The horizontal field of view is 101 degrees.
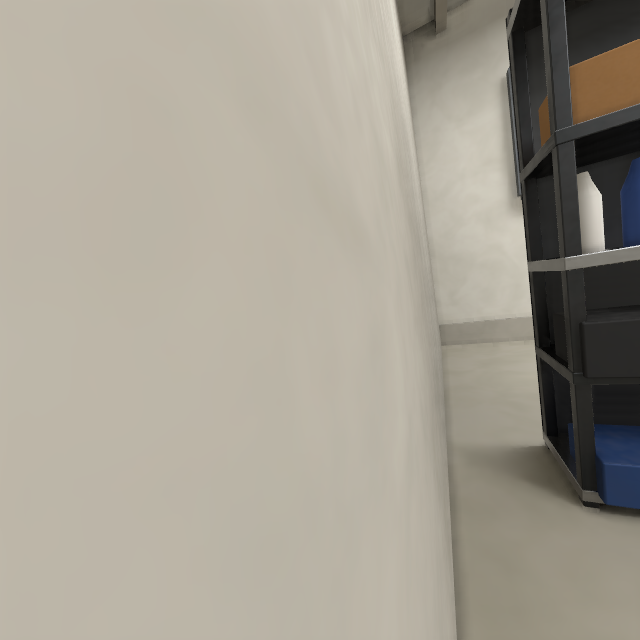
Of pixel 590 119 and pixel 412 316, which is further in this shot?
pixel 590 119

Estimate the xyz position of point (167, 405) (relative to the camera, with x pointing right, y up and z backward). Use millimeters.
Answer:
(-41, -23, -70)

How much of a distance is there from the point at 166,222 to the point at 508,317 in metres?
4.263

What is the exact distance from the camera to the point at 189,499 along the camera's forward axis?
7.3 centimetres

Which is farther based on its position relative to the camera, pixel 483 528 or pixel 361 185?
pixel 483 528

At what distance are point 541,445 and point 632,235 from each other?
3.745 ft

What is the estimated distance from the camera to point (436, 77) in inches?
132.95

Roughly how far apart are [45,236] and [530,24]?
203.7 centimetres

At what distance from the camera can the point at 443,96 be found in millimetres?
3380

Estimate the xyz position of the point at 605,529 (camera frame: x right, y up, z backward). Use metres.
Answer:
(1.075, -0.789, -0.982)

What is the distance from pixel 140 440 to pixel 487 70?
4821mm

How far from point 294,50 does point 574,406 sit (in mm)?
1463

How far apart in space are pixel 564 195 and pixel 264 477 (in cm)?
134.8

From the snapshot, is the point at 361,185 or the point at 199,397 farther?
the point at 361,185

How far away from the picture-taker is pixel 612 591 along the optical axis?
80.4 centimetres

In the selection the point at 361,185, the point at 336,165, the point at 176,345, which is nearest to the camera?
the point at 176,345

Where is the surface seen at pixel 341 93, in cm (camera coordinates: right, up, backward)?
(2.3, 23.7, -27.3)

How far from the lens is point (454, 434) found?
1705 millimetres

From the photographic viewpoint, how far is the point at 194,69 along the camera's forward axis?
0.304 feet

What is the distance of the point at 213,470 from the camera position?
0.081 m

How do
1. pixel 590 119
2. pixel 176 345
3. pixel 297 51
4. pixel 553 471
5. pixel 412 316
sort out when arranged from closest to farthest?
pixel 176 345, pixel 297 51, pixel 412 316, pixel 590 119, pixel 553 471

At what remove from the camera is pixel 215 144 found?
0.321 feet

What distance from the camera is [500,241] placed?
3.384 meters
